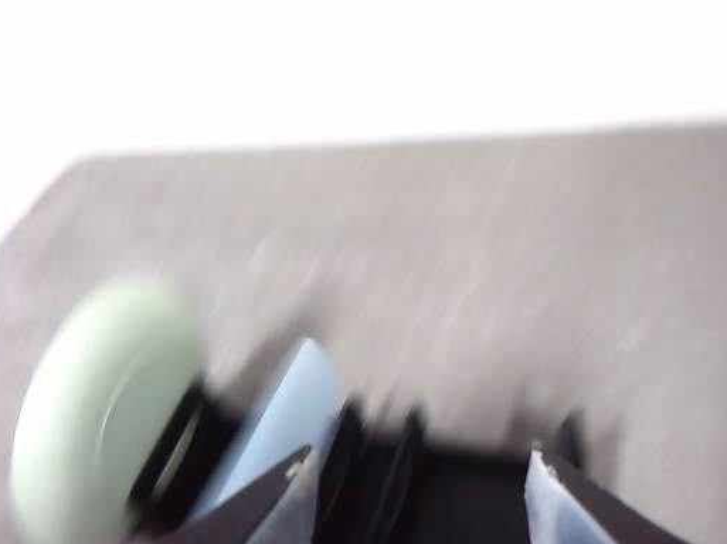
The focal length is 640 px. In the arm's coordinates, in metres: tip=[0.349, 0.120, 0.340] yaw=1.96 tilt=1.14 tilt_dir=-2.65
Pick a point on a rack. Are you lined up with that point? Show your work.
Rack: pixel (469, 524)
Spot straight below the gripper: below the image
Error right in the image ≈ -0.033 m
Error up in the image ≈ 0.141 m
Image right, in the arm's axes = (cos(yaw), sin(yaw)) = (cos(1.96), sin(1.96)) = (-0.379, 0.925)
Image up, in the arm's axes = (-sin(yaw), cos(yaw)) = (-0.925, -0.379)
Move = error right × image right + error up × image up = -0.033 × (-0.379, 0.925) + 0.141 × (-0.925, -0.379) = (-0.118, -0.084) m
Goal = tip + move = (0.349, 0.120) + (-0.118, -0.084) = (0.231, 0.036) m
Distance to move = √((-0.118)² + (-0.084)²) = 0.145 m
Lined up (within 0.02 m)? 0.145 ≥ 0.02, so no
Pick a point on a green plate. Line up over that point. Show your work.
Green plate: pixel (101, 411)
Spot straight below the gripper: below the image
Error right in the image ≈ -0.245 m
Error up in the image ≈ 0.171 m
Image right, in the arm's axes = (cos(yaw), sin(yaw)) = (cos(1.96), sin(1.96)) = (-0.379, 0.925)
Image up, in the arm's axes = (-sin(yaw), cos(yaw)) = (-0.925, -0.379)
Move = error right × image right + error up × image up = -0.245 × (-0.379, 0.925) + 0.171 × (-0.925, -0.379) = (-0.065, -0.291) m
Goal = tip + move = (0.349, 0.120) + (-0.065, -0.291) = (0.284, -0.171) m
Distance to move = √((-0.065)² + (-0.291)²) = 0.298 m
Lined up before the move (within 0.02 m)? 0.298 ≥ 0.02, so no
